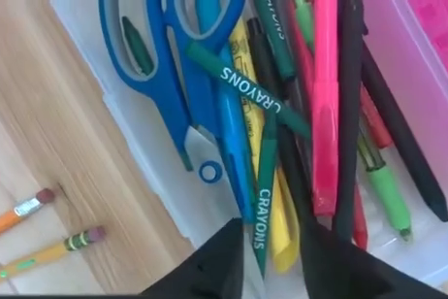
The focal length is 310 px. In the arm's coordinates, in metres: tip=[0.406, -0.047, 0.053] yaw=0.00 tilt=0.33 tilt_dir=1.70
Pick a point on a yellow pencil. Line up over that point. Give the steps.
Yellow pencil: at (91, 236)
Spot straight below the gripper: (267, 211)
Offset right in the picture ≈ -0.098 m
Offset up in the picture ≈ -0.016 m
Picture right, in the arm's axes = (cos(yaw), sin(yaw)) = (cos(0.00), sin(0.00)) = (1.000, 0.000)
Picture up, in the arm's axes = (-sin(yaw), cos(yaw)) = (0.000, 1.000)
Move = offset right × picture right + offset up × picture up = -0.098 × (1.000, 0.000) + (-0.016) × (0.000, 1.000) = (-0.098, -0.016) m
Goal = tip + move = (0.406, -0.047) + (-0.098, -0.016) = (0.308, -0.063) m
Length of the move = √((-0.098)² + (-0.016)²) = 0.099 m
Lined up already (within 0.02 m)? 0.099 ≥ 0.02, so no
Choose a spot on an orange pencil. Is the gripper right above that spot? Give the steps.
Orange pencil: at (24, 209)
Spot straight below the gripper: (267, 211)
Offset right in the picture ≈ -0.135 m
Offset up in the picture ≈ -0.001 m
Picture right, in the arm's axes = (cos(yaw), sin(yaw)) = (cos(0.00), sin(0.00)) = (1.000, 0.000)
Picture up, in the arm's axes = (-sin(yaw), cos(yaw)) = (0.000, 1.000)
Move = offset right × picture right + offset up × picture up = -0.135 × (1.000, 0.000) + (-0.001) × (0.000, 1.000) = (-0.135, -0.001) m
Goal = tip + move = (0.406, -0.047) + (-0.135, -0.001) = (0.271, -0.048) m
Length of the move = √((-0.135)² + (-0.001)²) = 0.135 m
Lined up (within 0.02 m)? 0.135 ≥ 0.02, so no
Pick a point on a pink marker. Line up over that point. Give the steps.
Pink marker: at (326, 210)
Spot straight below the gripper: (267, 211)
Offset right in the picture ≈ 0.029 m
Offset up in the picture ≈ 0.001 m
Picture right, in the arm's axes = (cos(yaw), sin(yaw)) = (cos(0.00), sin(0.00)) = (1.000, 0.000)
Picture up, in the arm's axes = (-sin(yaw), cos(yaw)) = (0.000, 1.000)
Move = offset right × picture right + offset up × picture up = 0.029 × (1.000, 0.000) + 0.001 × (0.000, 1.000) = (0.029, 0.001) m
Goal = tip + move = (0.406, -0.047) + (0.029, 0.001) = (0.435, -0.046) m
Length of the move = √(0.029² + 0.001²) = 0.029 m
Lined up already (within 0.02 m)? 0.029 ≥ 0.02, so no
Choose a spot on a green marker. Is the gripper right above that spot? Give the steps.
Green marker: at (380, 174)
Spot straight below the gripper: (267, 211)
Offset right in the picture ≈ 0.057 m
Offset up in the picture ≈ 0.019 m
Picture right, in the arm's axes = (cos(yaw), sin(yaw)) = (cos(0.00), sin(0.00)) = (1.000, 0.000)
Picture up, in the arm's axes = (-sin(yaw), cos(yaw)) = (0.000, 1.000)
Move = offset right × picture right + offset up × picture up = 0.057 × (1.000, 0.000) + 0.019 × (0.000, 1.000) = (0.057, 0.019) m
Goal = tip + move = (0.406, -0.047) + (0.057, 0.019) = (0.463, -0.028) m
Length of the move = √(0.057² + 0.019²) = 0.060 m
Lined up (within 0.02 m)? 0.060 ≥ 0.02, so no
